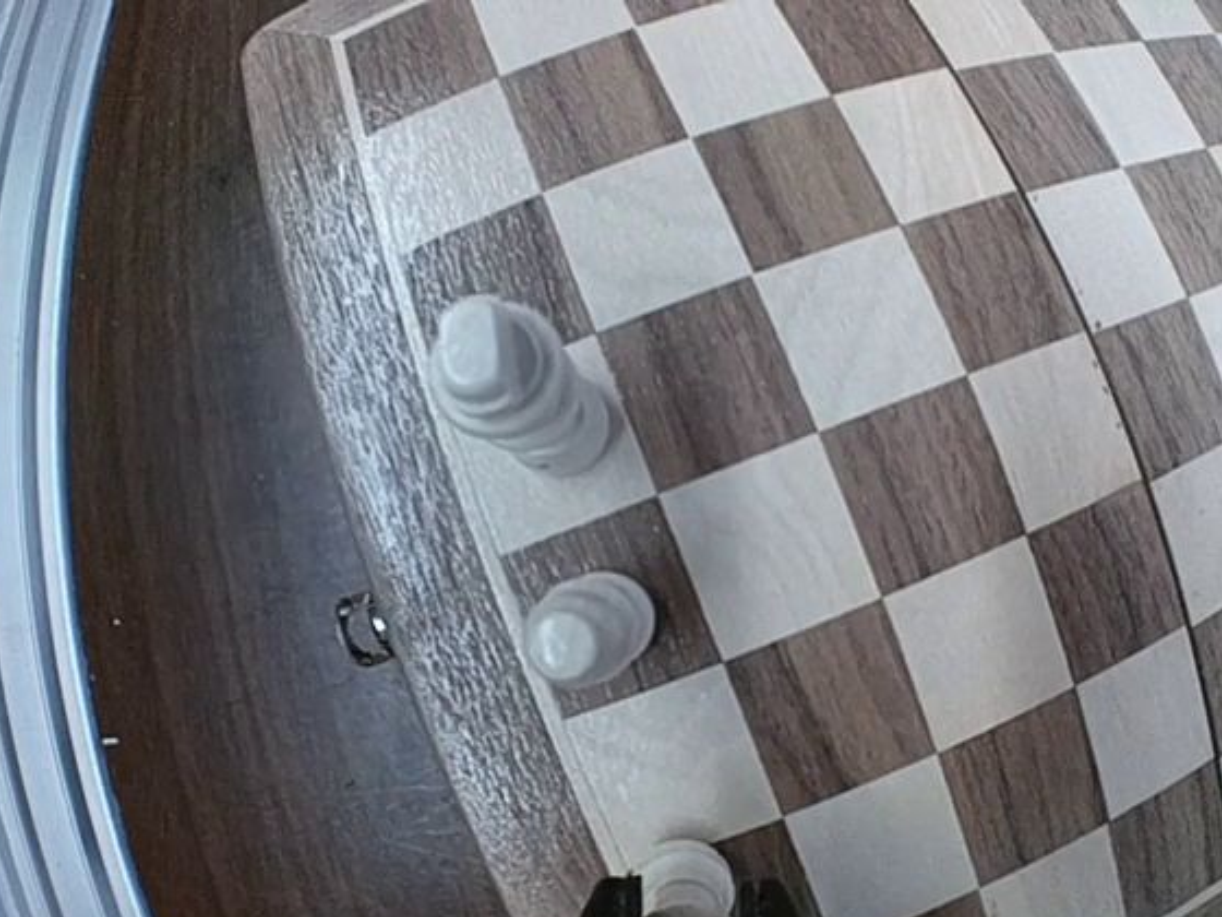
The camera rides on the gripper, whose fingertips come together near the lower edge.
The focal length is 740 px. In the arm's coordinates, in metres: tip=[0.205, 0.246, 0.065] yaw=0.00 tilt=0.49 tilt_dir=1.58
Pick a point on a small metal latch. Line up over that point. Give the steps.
Small metal latch: pixel (356, 605)
Going straight down, the gripper lands at: (688, 915)
Offset right in the picture ≈ -0.065 m
Offset up in the picture ≈ 0.042 m
Picture right, in the arm's axes = (cos(yaw), sin(yaw)) = (cos(0.00), sin(0.00)) = (1.000, 0.000)
Picture up, in the arm's axes = (-sin(yaw), cos(yaw)) = (0.000, 1.000)
Move = offset right × picture right + offset up × picture up = -0.065 × (1.000, 0.000) + 0.042 × (0.000, 1.000) = (-0.065, 0.042) m
New position = tip + move = (0.205, 0.246) + (-0.065, 0.042) = (0.140, 0.288) m
Distance to move = √((-0.065)² + 0.042²) = 0.077 m
Lined up to begin with (within 0.02 m)? 0.077 ≥ 0.02, so no
